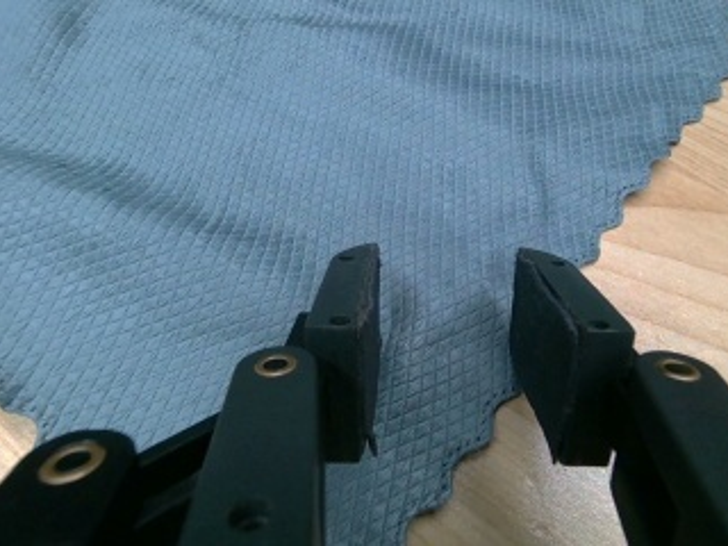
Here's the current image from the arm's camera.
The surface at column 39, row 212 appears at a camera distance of 114 millimeters.
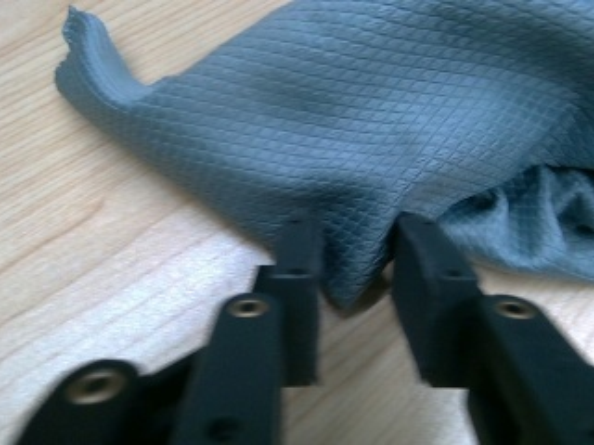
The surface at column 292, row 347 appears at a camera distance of 73 millimeters.
